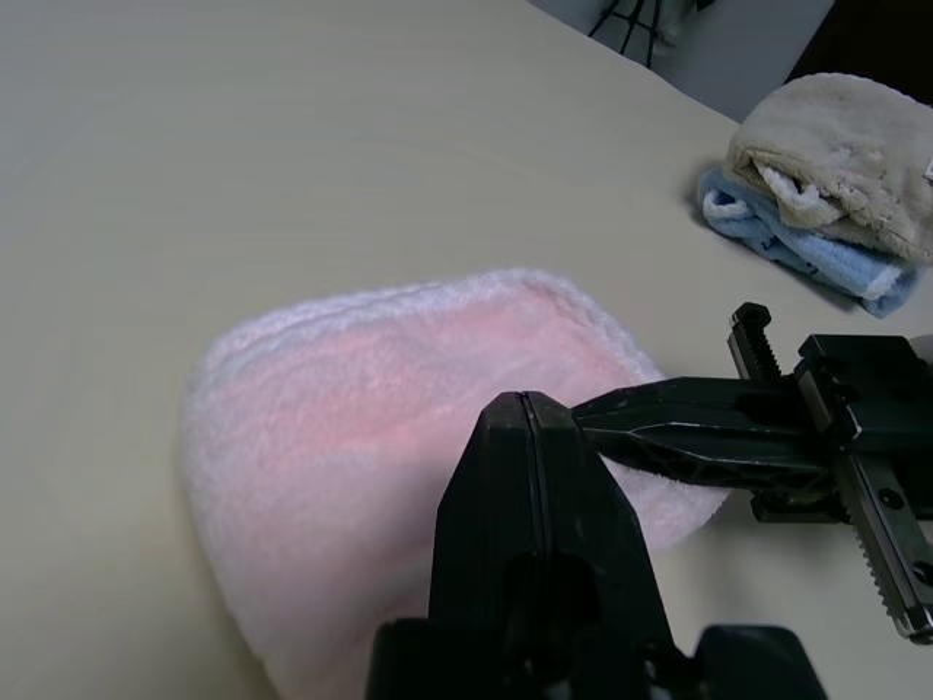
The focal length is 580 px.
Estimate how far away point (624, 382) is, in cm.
21.6
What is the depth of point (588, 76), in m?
0.603
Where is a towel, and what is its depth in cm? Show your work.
Pixel: (876, 277)
Edge pixels: (698, 192), (908, 297)
Size in the image = sqrt((908 - 698)^2 + (297 - 192)^2) = 235 px
Real size: about 15.5 cm
Distance from the camera = focal length * real size / size in the image = 580 * 15.5 / 235 = 38.3 cm
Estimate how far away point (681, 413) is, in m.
0.189
